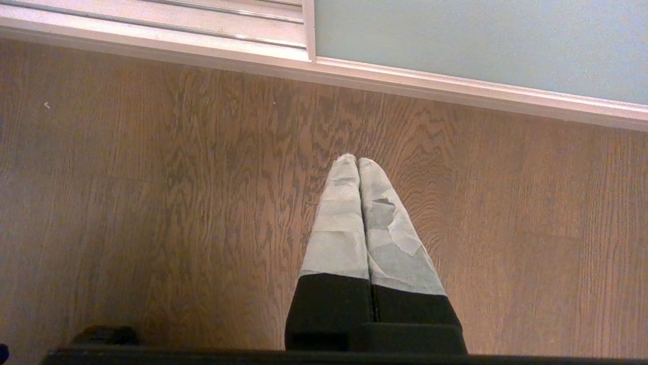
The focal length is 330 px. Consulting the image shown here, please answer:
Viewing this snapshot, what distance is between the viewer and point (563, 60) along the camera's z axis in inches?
16.82

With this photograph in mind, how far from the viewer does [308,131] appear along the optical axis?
2.050ft

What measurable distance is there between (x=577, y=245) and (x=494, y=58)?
1.513ft

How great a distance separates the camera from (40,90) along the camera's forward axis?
0.61 metres

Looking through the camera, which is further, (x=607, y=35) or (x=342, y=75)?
(x=342, y=75)

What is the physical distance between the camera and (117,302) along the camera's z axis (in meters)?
0.61

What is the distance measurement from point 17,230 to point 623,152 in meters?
1.20

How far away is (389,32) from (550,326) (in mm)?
661

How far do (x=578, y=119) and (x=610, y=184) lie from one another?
15.3 cm

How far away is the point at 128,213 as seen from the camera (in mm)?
611

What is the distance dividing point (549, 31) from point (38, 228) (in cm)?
87.1

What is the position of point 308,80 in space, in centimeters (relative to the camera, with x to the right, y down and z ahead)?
(-3.5, -19.6, 61.7)

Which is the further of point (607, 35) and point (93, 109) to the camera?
point (93, 109)

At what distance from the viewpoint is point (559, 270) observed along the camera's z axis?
657 millimetres

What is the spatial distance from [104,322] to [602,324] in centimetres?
99.2

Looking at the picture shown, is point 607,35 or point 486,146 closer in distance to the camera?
point 607,35

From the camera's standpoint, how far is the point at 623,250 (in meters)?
0.67

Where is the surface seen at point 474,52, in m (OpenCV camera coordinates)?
(0.201, -0.178, 0.439)

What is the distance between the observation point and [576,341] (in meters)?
0.66

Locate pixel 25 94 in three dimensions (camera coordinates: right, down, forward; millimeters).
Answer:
(-568, -168, 605)

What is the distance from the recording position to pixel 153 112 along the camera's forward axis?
0.61 metres
